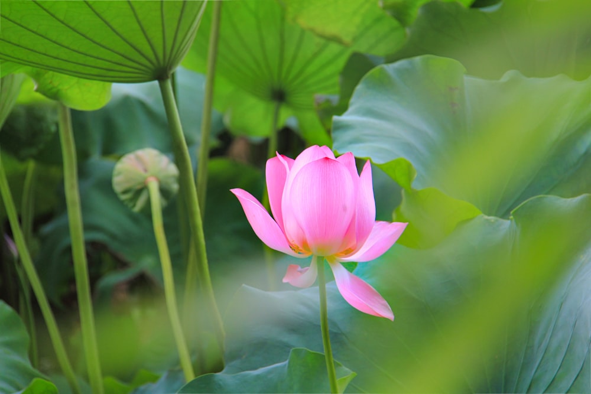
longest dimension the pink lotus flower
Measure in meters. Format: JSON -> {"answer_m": 0.202}
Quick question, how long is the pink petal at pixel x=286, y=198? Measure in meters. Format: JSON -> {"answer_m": 0.099}
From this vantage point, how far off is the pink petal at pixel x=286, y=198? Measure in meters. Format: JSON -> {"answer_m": 0.849}
